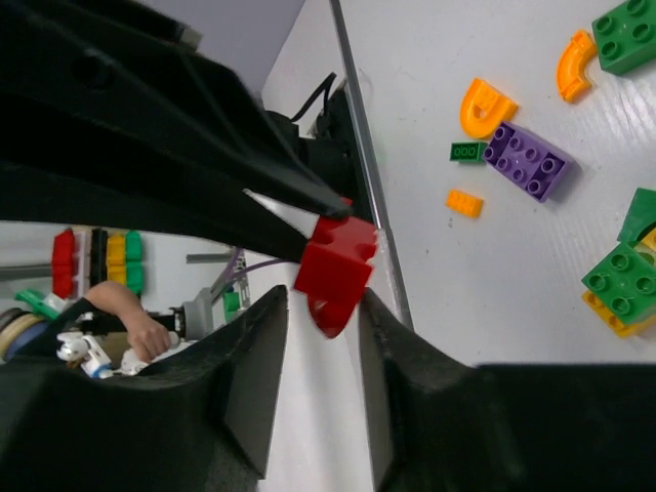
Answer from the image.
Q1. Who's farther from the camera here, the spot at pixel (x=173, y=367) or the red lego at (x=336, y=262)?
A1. That's the red lego at (x=336, y=262).

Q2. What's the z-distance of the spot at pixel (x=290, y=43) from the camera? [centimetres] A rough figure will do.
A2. 67 cm or so.

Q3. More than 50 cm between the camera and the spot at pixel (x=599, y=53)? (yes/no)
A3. No

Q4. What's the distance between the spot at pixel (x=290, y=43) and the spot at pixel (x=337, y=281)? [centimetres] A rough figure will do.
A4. Approximately 66 cm.

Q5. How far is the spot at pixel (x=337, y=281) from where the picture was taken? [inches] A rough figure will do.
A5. 5 in, roughly.

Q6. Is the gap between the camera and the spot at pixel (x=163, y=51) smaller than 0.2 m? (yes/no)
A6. Yes

